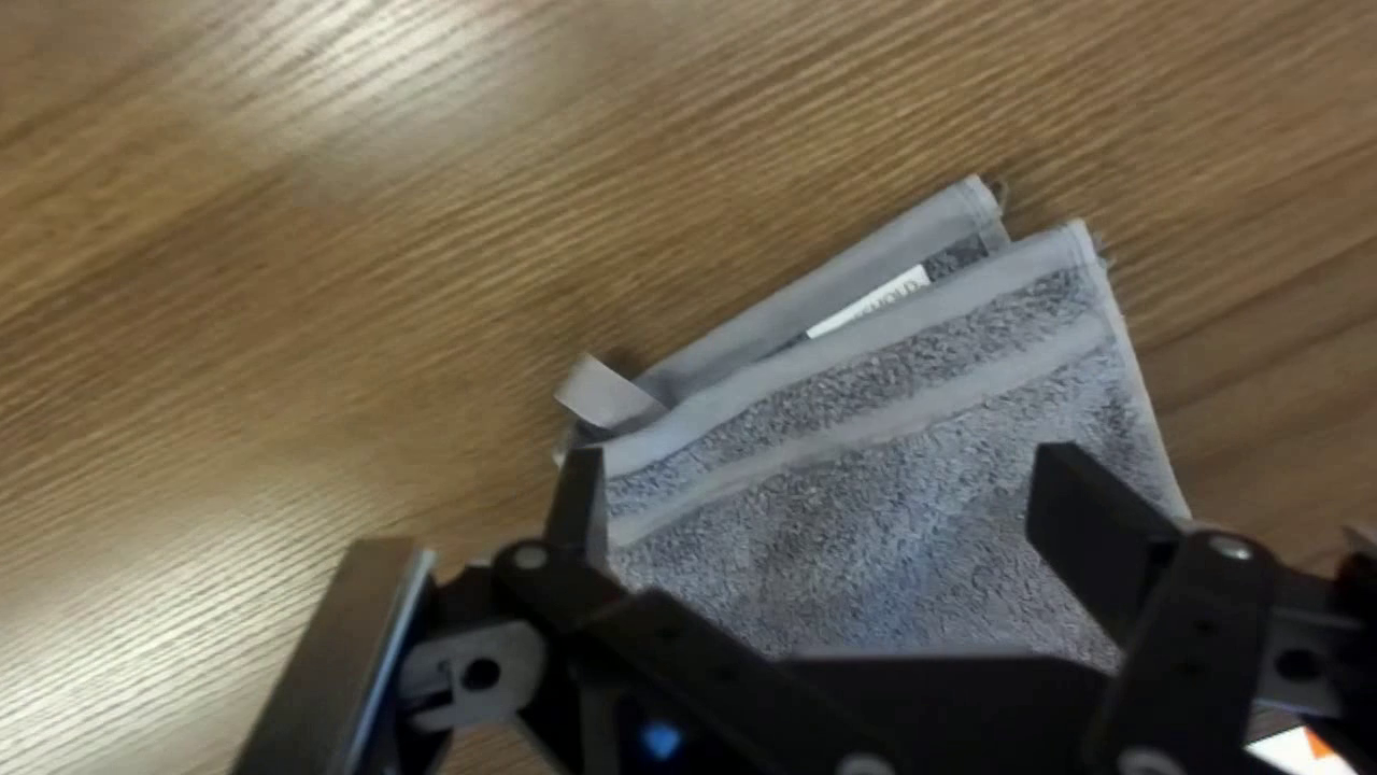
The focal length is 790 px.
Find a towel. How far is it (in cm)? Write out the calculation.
Location: (820, 471)
Edge pixels: (626, 421), (1161, 442)
Apparent size = √((1161 - 626)² + (442 - 421)²) = 535 px
Real size ≈ 16.4 cm
Distance from the camera = focal length · real size / apparent size = 790 · 16.4 / 535 = 24.2 cm
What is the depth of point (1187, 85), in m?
0.23
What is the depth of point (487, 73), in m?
0.24
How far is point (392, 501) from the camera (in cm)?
28.5
